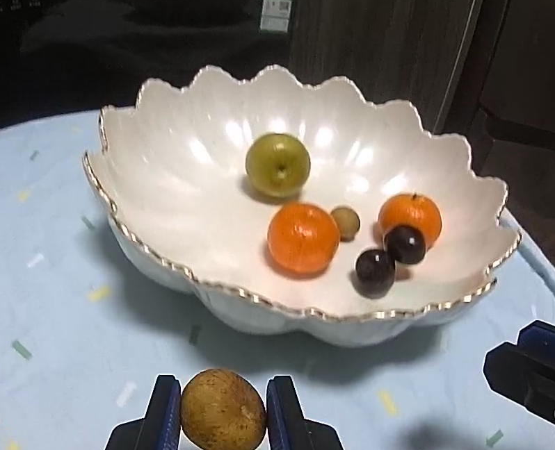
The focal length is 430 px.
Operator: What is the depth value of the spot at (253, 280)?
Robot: 25.6 centimetres.
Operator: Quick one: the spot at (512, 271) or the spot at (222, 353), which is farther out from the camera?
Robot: The spot at (512, 271).
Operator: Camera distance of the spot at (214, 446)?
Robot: 10.6 centimetres.
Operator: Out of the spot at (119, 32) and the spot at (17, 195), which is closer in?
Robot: The spot at (17, 195).
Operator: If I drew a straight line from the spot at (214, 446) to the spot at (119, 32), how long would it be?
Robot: 56.8 centimetres.
